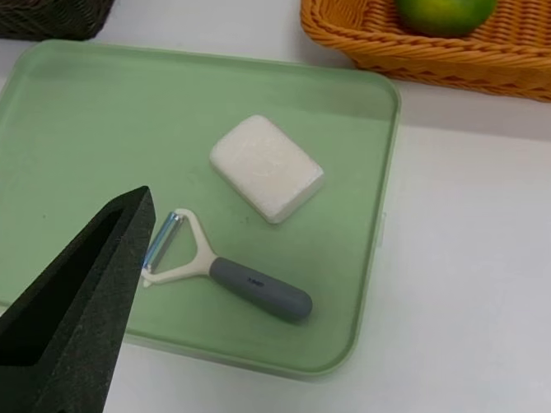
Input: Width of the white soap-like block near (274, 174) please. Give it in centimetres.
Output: 6.1 centimetres
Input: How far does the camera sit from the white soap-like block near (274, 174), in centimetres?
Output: 43.1 centimetres
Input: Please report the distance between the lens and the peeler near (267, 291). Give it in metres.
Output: 0.399 metres
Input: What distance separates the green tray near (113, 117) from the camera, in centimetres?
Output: 50.3 centimetres
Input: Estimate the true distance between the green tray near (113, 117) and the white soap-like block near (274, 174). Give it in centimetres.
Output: 18.3 centimetres
